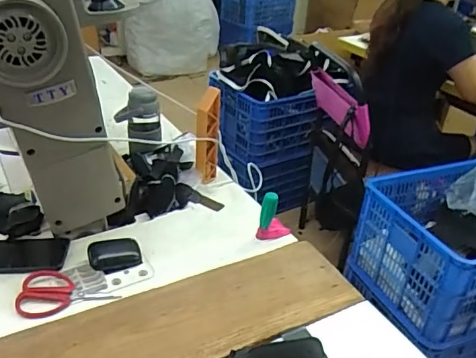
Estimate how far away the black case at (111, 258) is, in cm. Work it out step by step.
Endpoints: (88, 260), (140, 250)
Real size ≈ 9.0 cm
Size in the image = √((140 - 88)² + (260 - 250)²) = 53 px
Focal length ≈ 480 px
Depth = focal length × real size / size in the image = 480 × 9.0 / 53 = 81.5 cm
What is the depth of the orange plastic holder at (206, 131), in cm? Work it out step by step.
Endpoints: (209, 86), (204, 183)
Real size ≈ 20.2 cm
Size in the image = √((209 - 204)² + (183 - 86)²) = 97 px
Depth = focal length × real size / size in the image = 480 × 20.2 / 97 = 100.0 cm
